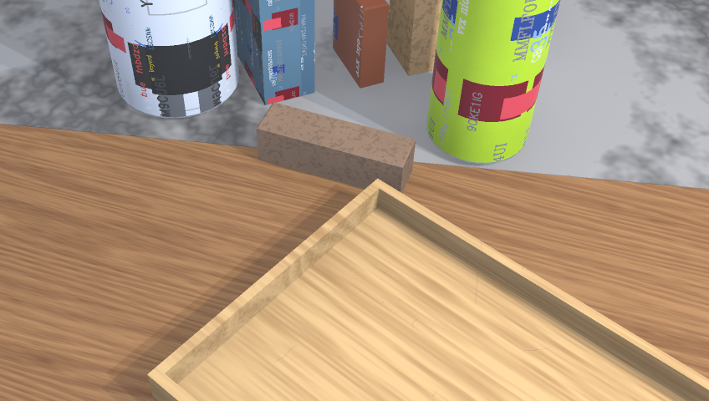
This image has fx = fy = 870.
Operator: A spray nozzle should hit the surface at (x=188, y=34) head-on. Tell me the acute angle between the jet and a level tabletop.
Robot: 0 degrees
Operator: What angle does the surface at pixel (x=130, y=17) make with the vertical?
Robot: 0 degrees
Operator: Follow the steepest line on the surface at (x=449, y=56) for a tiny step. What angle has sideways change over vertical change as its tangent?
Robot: 0 degrees
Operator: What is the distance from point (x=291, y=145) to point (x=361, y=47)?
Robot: 7 cm
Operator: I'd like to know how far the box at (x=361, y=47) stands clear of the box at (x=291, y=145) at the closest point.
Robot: 5 cm
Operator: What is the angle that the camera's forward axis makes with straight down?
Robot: 43 degrees
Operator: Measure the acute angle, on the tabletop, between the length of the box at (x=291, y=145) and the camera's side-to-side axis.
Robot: 19 degrees
